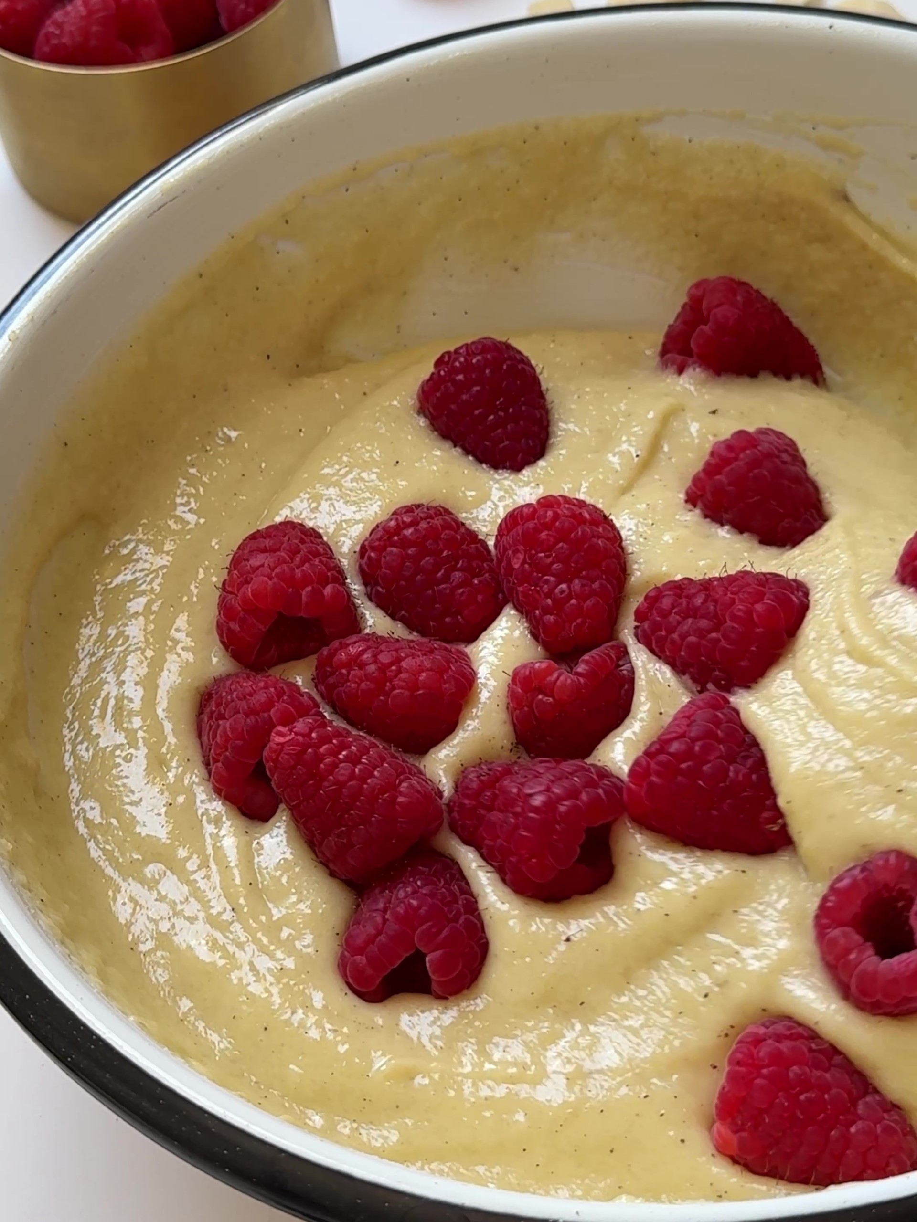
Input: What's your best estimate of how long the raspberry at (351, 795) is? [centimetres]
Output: In the real world, the longest dimension of the raspberry at (351, 795) is about 2.4 cm.
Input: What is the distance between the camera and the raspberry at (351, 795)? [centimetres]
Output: The raspberry at (351, 795) lies at roughly 24.9 cm from the camera.
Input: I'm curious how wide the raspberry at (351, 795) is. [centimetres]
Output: Edge to edge, the raspberry at (351, 795) spans 1.7 cm.
